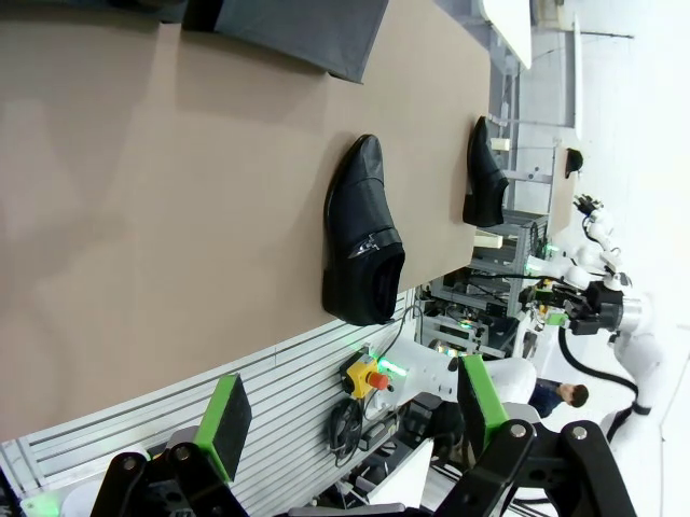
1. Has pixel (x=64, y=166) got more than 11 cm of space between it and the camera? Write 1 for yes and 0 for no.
1
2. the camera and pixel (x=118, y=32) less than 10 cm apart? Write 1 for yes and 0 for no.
0
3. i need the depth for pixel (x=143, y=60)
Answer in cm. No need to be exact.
29 cm
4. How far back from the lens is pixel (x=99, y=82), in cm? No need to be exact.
27 cm
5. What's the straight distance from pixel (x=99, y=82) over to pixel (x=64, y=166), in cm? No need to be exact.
8 cm
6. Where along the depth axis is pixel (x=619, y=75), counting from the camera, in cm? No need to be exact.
300 cm
